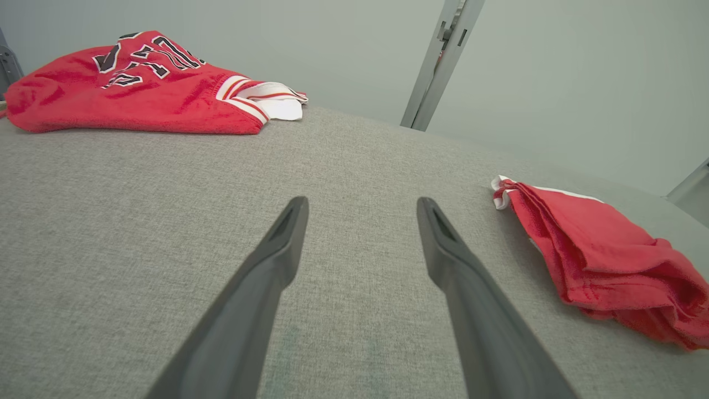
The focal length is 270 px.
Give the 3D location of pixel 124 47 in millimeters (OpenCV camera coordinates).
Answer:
(-272, -169, 304)

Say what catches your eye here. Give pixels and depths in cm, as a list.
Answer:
- garment (604, 250): 18.5 cm

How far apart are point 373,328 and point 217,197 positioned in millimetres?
149

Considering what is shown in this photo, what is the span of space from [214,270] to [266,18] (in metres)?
0.592

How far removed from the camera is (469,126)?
0.732 meters

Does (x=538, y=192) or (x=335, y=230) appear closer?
(x=335, y=230)

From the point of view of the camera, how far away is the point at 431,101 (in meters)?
0.693

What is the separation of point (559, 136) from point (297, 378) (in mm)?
895

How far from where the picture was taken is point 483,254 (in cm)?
22.9

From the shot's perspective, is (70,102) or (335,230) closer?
(335,230)

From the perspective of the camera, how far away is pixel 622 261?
185mm

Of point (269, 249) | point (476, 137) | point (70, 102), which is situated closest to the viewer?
point (269, 249)

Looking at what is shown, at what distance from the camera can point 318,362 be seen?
0.144 metres

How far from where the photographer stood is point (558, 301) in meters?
0.211

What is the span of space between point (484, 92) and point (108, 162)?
737 mm

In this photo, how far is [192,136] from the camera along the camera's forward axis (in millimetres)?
261

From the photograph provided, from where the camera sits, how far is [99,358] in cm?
12.2

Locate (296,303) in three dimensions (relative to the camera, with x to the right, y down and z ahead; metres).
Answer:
(-0.035, 0.069, 0.163)
